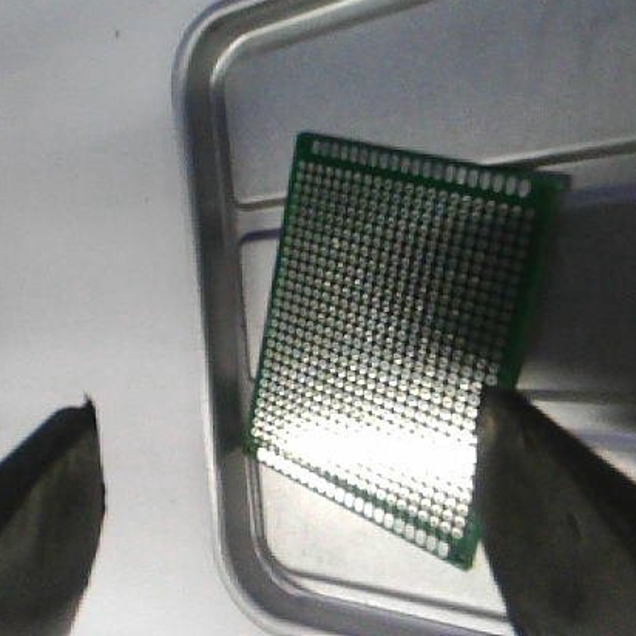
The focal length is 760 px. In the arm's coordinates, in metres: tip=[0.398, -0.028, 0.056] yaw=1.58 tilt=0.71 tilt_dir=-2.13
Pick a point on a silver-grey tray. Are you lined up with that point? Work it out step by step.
Silver-grey tray: at (576, 34)
Spot straight below the gripper: (430, 400)
Gap right in the picture ~ 0.031 m
Gap up in the picture ~ 0.069 m
Picture right, in the arm's axes = (cos(yaw), sin(yaw)) = (cos(1.58), sin(1.58)) = (-0.009, 1.000)
Picture up, in the arm's axes = (-sin(yaw), cos(yaw)) = (-1.000, -0.009)
Move = gap right * picture right + gap up * picture up = 0.031 * (-0.009, 1.000) + 0.069 * (-1.000, -0.009) = (-0.069, 0.030) m
New position = tip + move = (0.398, -0.028) + (-0.069, 0.030) = (0.329, 0.002) m
Length of the move = sqrt((-0.069)**2 + 0.030**2) = 0.075 m
Lined up (within 0.02 m)? 0.075 >= 0.02, so no
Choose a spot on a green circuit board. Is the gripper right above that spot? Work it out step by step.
Green circuit board: at (411, 253)
Spot straight below the gripper: (430, 400)
Gap right in the picture ~ -0.003 m
Gap up in the picture ~ 0.030 m
Picture right, in the arm's axes = (cos(yaw), sin(yaw)) = (cos(1.58), sin(1.58)) = (-0.009, 1.000)
Picture up, in the arm's axes = (-sin(yaw), cos(yaw)) = (-1.000, -0.009)
Move = gap right * picture right + gap up * picture up = -0.003 * (-0.009, 1.000) + 0.030 * (-1.000, -0.009) = (-0.030, -0.003) m
New position = tip + move = (0.398, -0.028) + (-0.030, -0.003) = (0.368, -0.031) m
Length of the move = sqrt((-0.030)**2 + (-0.003)**2) = 0.030 m
Lined up (within 0.02 m)? 0.030 >= 0.02, so no
